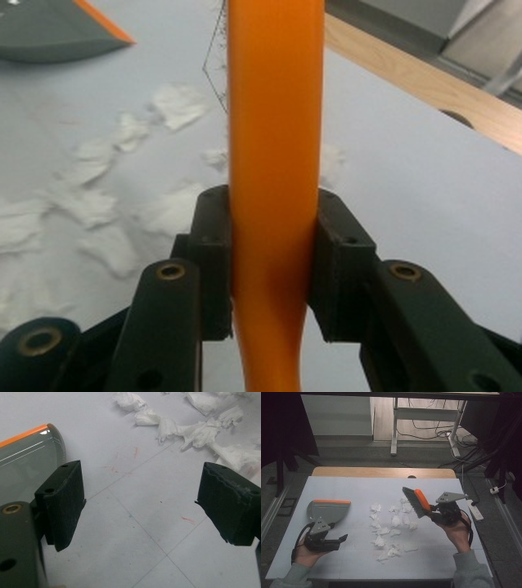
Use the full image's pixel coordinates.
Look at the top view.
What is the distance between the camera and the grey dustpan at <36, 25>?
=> 38.9cm
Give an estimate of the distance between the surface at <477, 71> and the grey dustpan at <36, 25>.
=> 162.7cm
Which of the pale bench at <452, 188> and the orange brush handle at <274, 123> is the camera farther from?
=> the pale bench
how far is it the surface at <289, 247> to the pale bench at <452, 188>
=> 26.5cm
